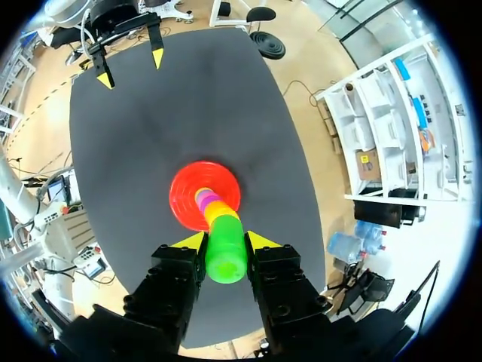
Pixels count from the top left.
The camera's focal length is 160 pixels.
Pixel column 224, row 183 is 20 millimeters above the table.
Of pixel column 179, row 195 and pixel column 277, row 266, pixel column 277, row 266 is higher.
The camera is 386 millimeters above the table.
